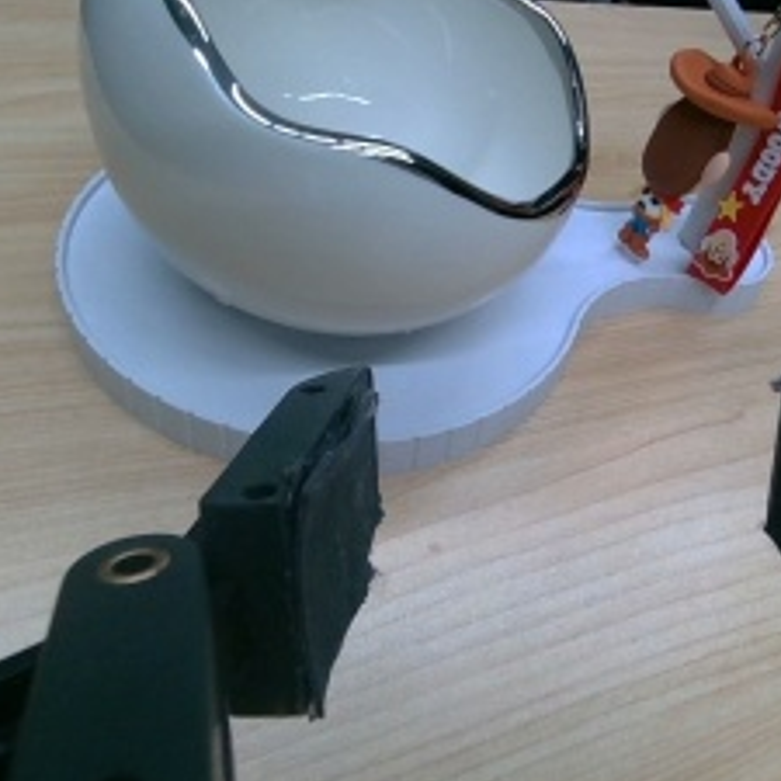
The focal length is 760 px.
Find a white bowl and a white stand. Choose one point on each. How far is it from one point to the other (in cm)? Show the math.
White bowl: pixel (338, 105), depth ≈ 24.6 cm
White stand: pixel (199, 366), depth ≈ 20.8 cm
Gap in the image plane ≈ 9.1 cm
Depth gap = 24.6 - 20.8 = 3.8 cm
Total distance = √(gap in the image plane² + depth gap²) = √(9.1² + 3.8²) = 9.9 cm
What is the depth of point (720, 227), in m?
0.270
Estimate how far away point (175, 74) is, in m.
0.152
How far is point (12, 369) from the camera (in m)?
0.210
